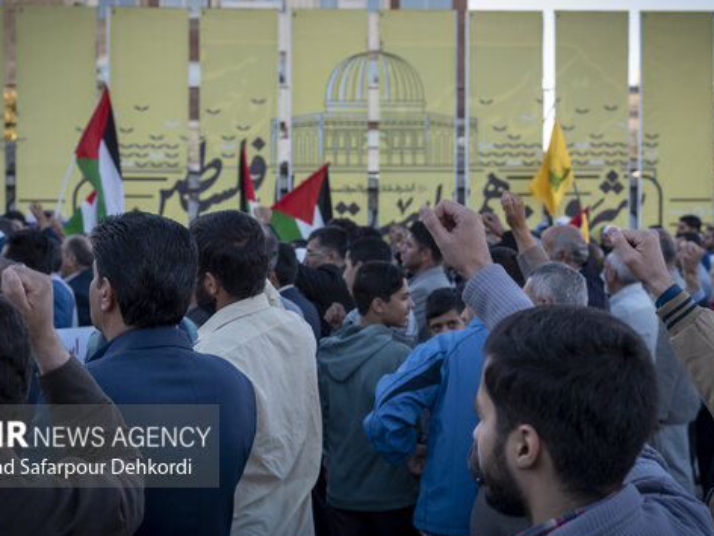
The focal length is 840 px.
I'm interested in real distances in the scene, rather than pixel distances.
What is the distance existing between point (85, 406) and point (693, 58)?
1742cm

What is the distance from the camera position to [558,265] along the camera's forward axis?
9.95 feet

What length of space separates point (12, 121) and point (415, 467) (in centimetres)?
2344

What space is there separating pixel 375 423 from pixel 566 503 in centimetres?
154

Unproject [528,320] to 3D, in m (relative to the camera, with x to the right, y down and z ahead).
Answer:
(0.27, 0.08, 1.32)

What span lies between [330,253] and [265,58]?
36.7 feet

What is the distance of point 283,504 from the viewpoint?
96.3 inches

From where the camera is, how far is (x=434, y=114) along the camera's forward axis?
16597 millimetres

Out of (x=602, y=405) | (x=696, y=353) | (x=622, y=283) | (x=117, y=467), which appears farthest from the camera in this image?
(x=622, y=283)

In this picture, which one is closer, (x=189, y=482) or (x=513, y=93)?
(x=189, y=482)

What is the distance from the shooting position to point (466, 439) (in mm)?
2666

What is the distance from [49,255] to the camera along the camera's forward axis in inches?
176

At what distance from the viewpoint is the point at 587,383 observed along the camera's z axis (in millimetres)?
1235

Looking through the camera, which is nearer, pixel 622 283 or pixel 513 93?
pixel 622 283

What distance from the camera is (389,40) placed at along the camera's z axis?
16.4 metres

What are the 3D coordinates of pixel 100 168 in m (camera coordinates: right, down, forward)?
(-1.84, -0.71, 6.01)

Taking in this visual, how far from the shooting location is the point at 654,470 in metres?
1.49

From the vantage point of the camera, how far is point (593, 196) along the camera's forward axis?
16.6 metres

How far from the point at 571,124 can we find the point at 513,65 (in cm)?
163

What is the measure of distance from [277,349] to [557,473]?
1.35m

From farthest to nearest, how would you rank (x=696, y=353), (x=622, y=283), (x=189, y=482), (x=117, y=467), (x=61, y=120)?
(x=61, y=120)
(x=622, y=283)
(x=696, y=353)
(x=189, y=482)
(x=117, y=467)

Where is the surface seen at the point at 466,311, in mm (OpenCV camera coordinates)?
(420, 165, 3222)
